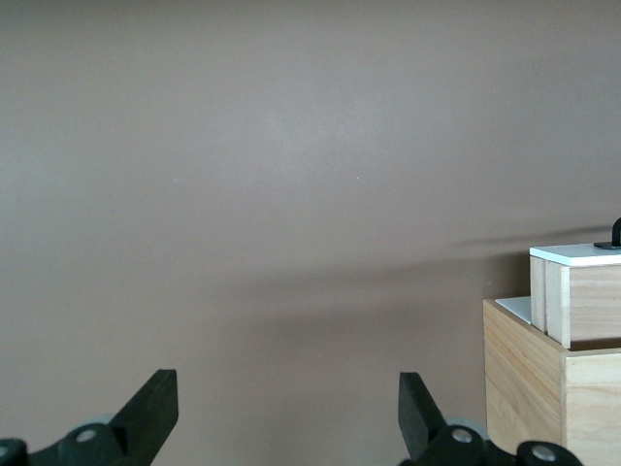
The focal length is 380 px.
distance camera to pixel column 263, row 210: 57.1 cm
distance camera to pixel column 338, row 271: 58.0 cm
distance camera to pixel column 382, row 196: 56.3 cm
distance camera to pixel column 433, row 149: 55.1 cm
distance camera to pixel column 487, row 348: 57.8 cm
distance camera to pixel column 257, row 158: 56.1 cm
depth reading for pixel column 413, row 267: 57.5 cm
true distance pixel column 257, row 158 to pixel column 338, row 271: 20.9 cm
